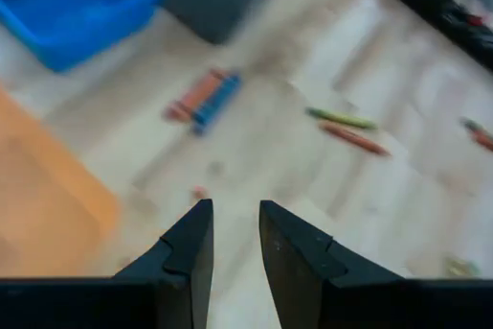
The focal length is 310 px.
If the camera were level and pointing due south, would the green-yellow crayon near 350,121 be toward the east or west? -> west
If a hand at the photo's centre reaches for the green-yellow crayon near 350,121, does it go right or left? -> right
